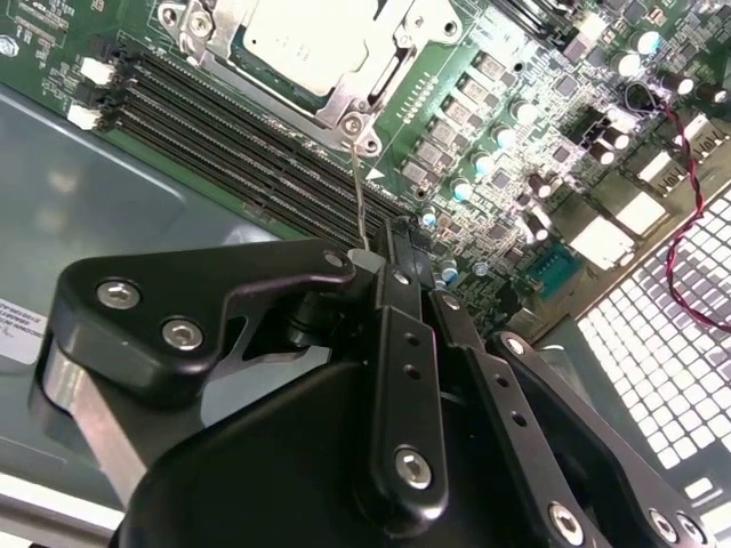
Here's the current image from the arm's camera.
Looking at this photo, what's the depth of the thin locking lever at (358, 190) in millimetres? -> 208 millimetres
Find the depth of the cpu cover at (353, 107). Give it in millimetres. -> 187 millimetres
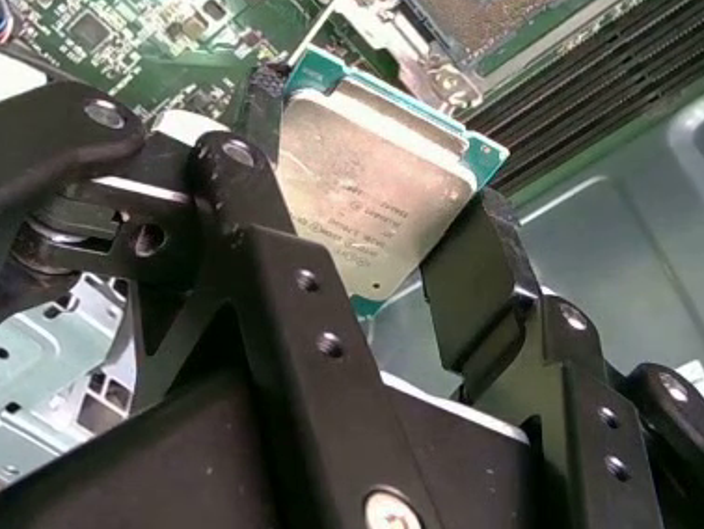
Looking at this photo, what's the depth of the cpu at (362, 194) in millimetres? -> 152 millimetres
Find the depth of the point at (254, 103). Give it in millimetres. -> 133 millimetres
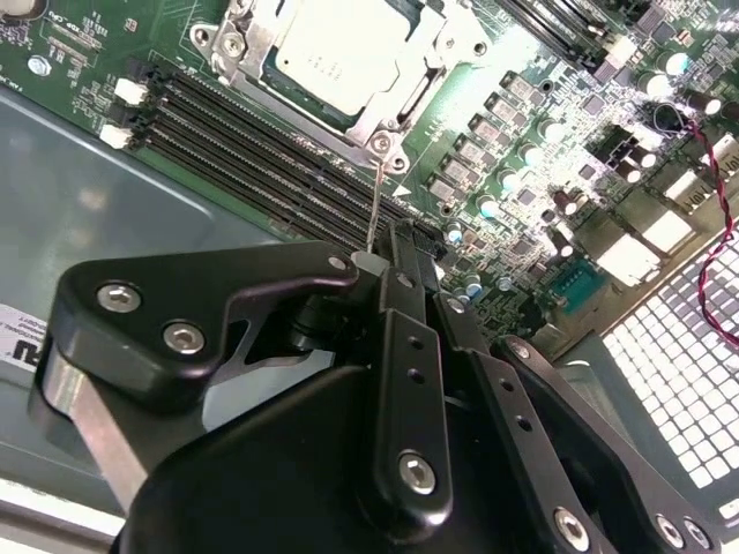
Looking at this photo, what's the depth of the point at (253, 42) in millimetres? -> 173 millimetres
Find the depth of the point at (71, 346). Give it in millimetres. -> 69 millimetres
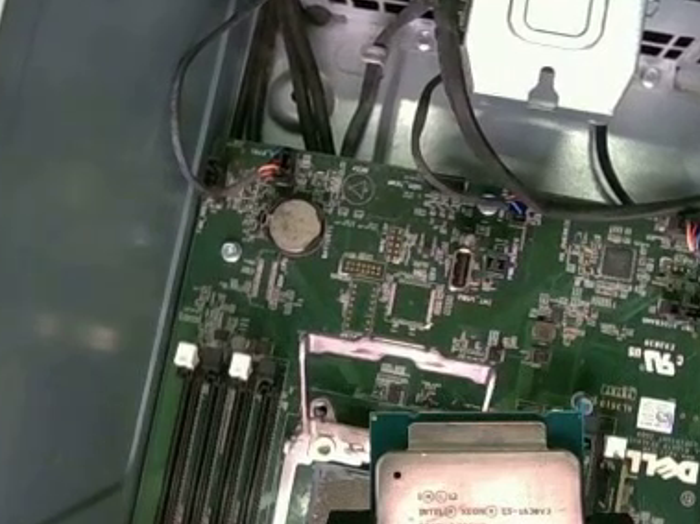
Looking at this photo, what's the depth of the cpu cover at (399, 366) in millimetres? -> 276 millimetres
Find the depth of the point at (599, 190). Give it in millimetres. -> 283 millimetres
